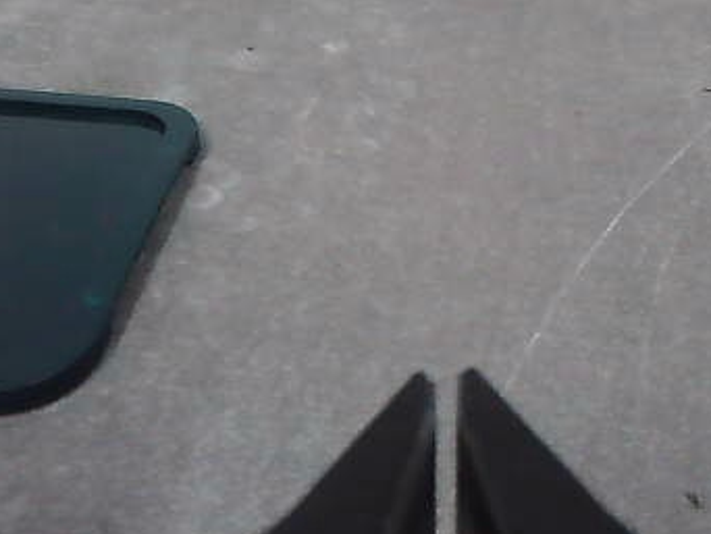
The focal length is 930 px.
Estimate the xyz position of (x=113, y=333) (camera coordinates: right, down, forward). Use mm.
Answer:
(-74, 20, 299)

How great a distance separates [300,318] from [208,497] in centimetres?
7.0

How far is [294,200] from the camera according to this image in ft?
1.167

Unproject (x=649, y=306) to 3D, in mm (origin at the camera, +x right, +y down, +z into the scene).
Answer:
(100, 14, 315)

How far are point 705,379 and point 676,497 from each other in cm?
5.0

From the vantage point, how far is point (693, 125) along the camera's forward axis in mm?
412

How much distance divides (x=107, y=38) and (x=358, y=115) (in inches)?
5.28

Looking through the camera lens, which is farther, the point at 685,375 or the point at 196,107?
the point at 196,107

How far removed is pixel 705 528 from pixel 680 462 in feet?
0.070

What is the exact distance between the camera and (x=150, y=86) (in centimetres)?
41.8

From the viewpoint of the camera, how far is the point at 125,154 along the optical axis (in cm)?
36.8

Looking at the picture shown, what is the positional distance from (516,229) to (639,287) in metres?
0.050

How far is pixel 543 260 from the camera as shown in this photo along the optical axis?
33.2cm

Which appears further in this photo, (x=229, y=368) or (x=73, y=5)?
(x=73, y=5)

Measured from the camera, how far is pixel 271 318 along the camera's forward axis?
30.5 cm

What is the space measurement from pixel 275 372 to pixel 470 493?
0.618ft

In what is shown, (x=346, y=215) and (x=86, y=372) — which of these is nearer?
(x=86, y=372)

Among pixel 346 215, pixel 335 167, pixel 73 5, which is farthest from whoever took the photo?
pixel 73 5

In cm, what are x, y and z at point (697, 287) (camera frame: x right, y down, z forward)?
(12.0, 0.8, 32.3)

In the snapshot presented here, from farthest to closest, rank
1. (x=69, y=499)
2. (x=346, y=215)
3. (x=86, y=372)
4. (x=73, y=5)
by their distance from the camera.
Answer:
(x=73, y=5) > (x=346, y=215) > (x=86, y=372) > (x=69, y=499)

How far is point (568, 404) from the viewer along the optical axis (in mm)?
280

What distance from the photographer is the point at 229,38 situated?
0.459 m

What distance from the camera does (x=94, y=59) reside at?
1.432 ft
